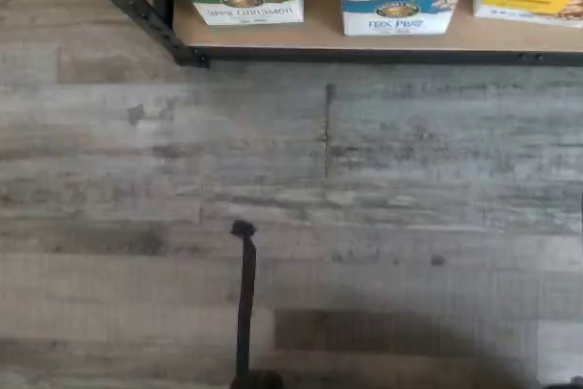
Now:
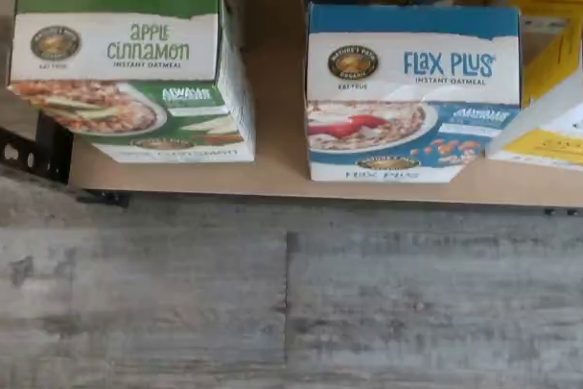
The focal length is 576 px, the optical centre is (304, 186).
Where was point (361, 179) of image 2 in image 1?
[381, 30]
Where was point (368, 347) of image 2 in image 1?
[386, 165]
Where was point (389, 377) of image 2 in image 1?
[401, 186]
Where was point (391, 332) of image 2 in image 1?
[404, 155]
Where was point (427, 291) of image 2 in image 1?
[431, 125]
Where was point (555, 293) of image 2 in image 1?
[528, 124]
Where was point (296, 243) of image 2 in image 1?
[334, 92]
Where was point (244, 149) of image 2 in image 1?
[297, 8]
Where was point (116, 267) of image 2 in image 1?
[203, 111]
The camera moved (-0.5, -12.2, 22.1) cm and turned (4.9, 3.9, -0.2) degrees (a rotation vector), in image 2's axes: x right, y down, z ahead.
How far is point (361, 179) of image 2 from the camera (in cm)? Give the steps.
Same point in image 1: (381, 30)
Lens distortion: small
With the camera's turn undone = (381, 30) rotated by (-4.9, -3.9, 0.2) degrees = (341, 83)
Parallax in y = 83 - 179 = -96 px
Pixels from centre = 83 - 186 = -103 px
Depth = (focal length * move down - pixels from centre * move ahead) / parallax = (576 * (-12.2) - (-103) * 22.1) / (-96) = (-7027.2 - (-2276.3)) / (-96) = -4750.9 / (-96) = 49.5 cm
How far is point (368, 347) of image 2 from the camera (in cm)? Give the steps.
Same point in image 1: (386, 165)
Lens distortion: small
With the camera's turn undone = (386, 165) rotated by (-4.9, -3.9, 0.2) degrees = (346, 215)
Parallax in y = 215 - 347 = -132 px
Pixels from centre = 215 - 186 = 29 px
Depth = (focal length * move down - pixels from centre * move ahead) / parallax = (576 * (-12.2) - 29 * 22.1) / (-132) = (-7027.2 - 640.9) / (-132) = -7668.1 / (-132) = 58.1 cm
